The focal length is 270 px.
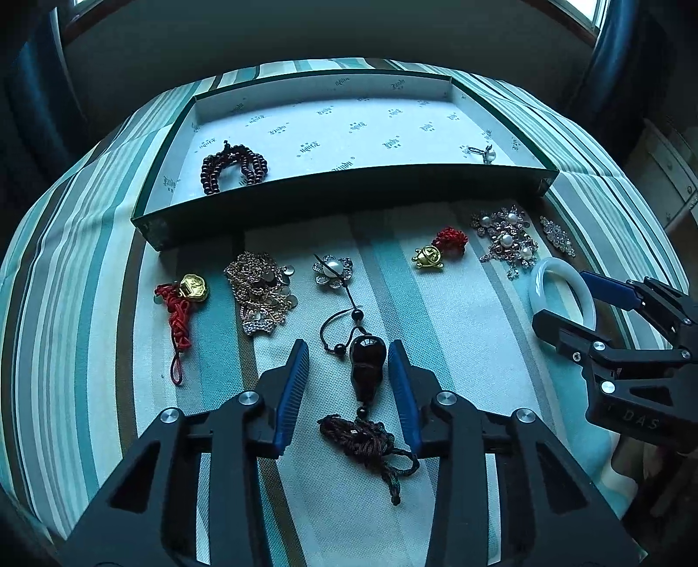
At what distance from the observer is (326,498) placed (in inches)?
3.67

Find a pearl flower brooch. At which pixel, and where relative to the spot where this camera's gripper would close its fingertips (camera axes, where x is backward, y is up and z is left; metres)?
(334, 271), offset (-0.012, 0.041, 0.008)

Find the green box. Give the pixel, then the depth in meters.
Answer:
(345, 199), 0.159 meters

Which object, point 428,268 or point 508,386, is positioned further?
point 428,268

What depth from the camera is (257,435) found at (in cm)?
6.5

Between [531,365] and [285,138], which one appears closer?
[531,365]

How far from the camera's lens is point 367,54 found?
48.7cm

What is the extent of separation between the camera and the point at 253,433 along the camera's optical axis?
6.6 centimetres

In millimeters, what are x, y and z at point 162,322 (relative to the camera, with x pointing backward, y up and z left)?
(-130, -23, 110)

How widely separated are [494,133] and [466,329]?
0.237 m

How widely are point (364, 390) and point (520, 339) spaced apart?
0.099 m

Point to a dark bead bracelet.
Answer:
(234,168)

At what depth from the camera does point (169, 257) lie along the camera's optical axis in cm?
15.1

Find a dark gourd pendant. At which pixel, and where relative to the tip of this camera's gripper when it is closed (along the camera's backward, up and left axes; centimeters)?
(367, 369), offset (1.7, -0.3, -0.9)

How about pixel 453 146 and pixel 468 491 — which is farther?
pixel 453 146

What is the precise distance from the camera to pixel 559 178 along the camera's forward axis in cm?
22.2

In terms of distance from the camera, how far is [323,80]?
249mm

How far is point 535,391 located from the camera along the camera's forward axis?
118mm

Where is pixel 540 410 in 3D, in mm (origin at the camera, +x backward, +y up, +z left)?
(-113, -74, -110)

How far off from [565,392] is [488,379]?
6.3 cm

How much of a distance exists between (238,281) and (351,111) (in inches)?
8.74
